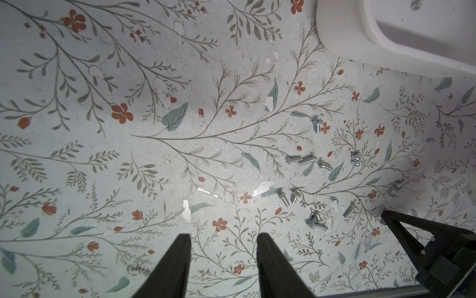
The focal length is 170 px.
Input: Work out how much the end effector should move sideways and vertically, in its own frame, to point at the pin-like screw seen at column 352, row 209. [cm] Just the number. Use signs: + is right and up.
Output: 18.6, -10.0
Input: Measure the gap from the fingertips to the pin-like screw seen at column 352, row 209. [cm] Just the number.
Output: 24.3
